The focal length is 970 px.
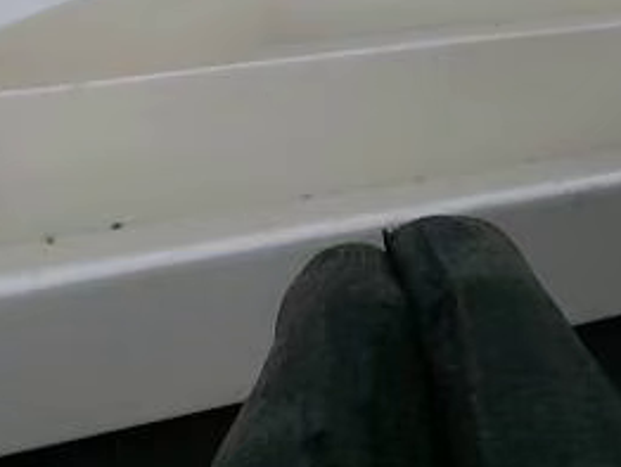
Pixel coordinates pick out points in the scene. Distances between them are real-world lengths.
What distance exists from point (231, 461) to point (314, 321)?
1.3 centimetres

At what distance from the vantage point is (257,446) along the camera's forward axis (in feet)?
0.226

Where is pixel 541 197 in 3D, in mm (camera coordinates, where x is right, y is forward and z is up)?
(33, 137, 5)

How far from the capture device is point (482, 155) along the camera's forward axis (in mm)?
183

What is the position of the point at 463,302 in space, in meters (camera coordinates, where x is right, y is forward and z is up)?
(0.012, 0.077, -0.005)

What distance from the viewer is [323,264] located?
0.303 feet

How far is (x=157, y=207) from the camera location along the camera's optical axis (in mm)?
164

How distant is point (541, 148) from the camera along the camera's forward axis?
0.188m

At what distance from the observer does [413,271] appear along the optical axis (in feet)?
0.278

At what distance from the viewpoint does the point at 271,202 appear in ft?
0.553

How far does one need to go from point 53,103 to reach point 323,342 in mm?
95

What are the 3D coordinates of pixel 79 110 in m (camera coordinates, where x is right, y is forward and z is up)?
(-0.037, 0.156, 0.020)

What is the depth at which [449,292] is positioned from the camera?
78 millimetres

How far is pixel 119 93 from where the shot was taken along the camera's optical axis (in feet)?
0.518
